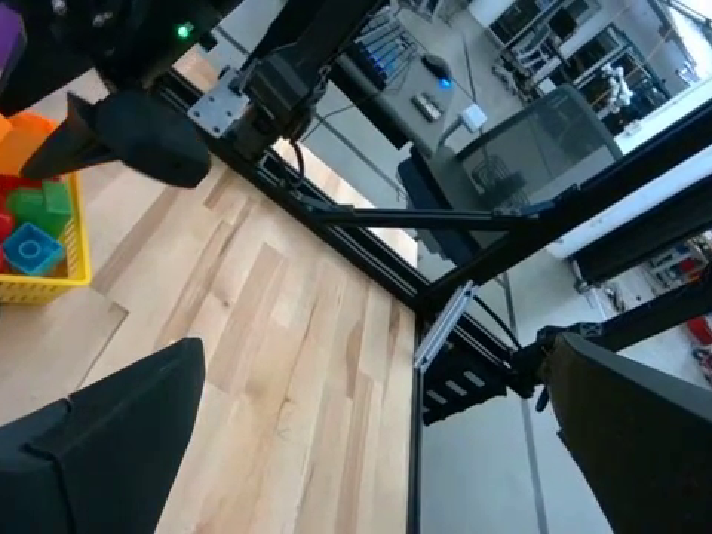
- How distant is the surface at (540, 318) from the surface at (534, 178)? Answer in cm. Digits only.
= 170.4
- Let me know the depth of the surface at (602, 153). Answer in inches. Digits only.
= 74.6
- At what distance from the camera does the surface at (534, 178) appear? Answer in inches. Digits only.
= 81.3
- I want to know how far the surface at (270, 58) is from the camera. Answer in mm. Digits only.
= 546
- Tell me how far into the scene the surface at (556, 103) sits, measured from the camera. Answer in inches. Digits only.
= 80.1
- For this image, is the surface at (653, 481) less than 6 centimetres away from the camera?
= no
